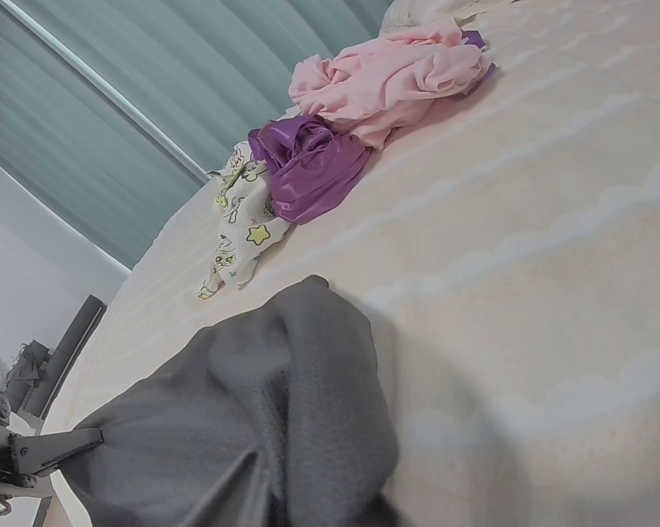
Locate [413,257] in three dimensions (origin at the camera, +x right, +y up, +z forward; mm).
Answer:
(51, 4, 175)

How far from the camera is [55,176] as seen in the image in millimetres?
1706

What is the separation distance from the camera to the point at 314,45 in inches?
48.77

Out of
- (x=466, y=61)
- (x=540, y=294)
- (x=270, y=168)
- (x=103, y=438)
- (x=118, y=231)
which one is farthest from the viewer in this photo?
(x=118, y=231)

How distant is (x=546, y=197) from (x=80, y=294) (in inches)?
123.46

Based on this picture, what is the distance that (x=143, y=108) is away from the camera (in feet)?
4.678

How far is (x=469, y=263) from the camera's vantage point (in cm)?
14.6

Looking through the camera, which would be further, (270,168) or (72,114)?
(72,114)

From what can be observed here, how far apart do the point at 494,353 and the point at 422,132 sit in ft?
0.776

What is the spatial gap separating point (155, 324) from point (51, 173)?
8.251 feet

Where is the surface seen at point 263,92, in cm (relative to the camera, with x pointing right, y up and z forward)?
(-32.7, 92.2, 140.5)

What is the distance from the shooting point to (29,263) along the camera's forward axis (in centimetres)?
180.2

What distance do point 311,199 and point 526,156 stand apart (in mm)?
189

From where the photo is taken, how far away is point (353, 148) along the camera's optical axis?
0.285m

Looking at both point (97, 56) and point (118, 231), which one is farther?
point (118, 231)

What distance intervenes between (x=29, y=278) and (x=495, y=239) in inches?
130.72

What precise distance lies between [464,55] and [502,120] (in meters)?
0.082

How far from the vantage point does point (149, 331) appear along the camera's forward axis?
0.436 meters

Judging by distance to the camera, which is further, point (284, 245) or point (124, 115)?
point (124, 115)

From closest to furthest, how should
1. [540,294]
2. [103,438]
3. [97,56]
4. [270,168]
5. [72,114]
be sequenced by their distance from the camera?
[540,294] → [103,438] → [270,168] → [97,56] → [72,114]

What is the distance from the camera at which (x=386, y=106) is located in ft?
0.857

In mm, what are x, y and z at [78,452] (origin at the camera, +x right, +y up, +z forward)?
(-178, -134, 131)

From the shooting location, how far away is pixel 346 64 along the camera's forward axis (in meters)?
0.286
